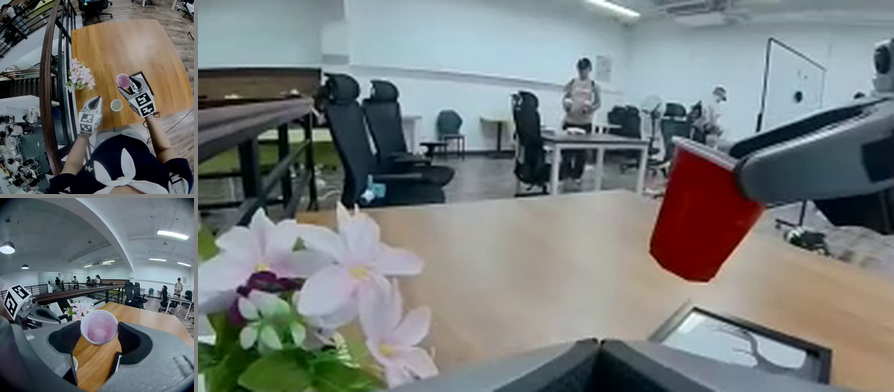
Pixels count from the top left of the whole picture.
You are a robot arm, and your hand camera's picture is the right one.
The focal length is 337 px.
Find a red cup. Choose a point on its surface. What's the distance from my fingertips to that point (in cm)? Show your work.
Where the fingertips would meet: at (615, 337), depth ≈ 11.0 cm
Red cup: at (706, 211), depth ≈ 18.5 cm
Ahead = object depth − fingertip depth = 18.5 − 11.0 = 7.5 cm
Right of the fingertips ≈ 5.7 cm
Down from the fingertips ≈ -3.6 cm
Distance = √(ahead² + right² + down²) = √(7.5² + 5.7² + (-3.6)²) = 10.1 cm
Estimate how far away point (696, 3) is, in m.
5.31
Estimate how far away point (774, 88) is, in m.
2.41
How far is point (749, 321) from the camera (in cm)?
42.3
